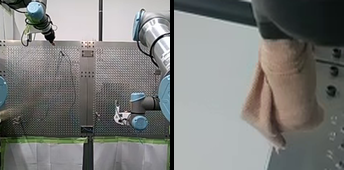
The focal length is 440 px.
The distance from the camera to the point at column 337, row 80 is 45.0 cm.
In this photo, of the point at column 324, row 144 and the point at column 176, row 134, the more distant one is the point at column 176, row 134.
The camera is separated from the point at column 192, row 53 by 144.6 cm.
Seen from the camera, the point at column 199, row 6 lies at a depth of 57.7 cm.
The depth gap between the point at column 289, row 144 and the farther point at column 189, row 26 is 114.8 cm.
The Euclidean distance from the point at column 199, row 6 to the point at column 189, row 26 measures 97.6 cm.
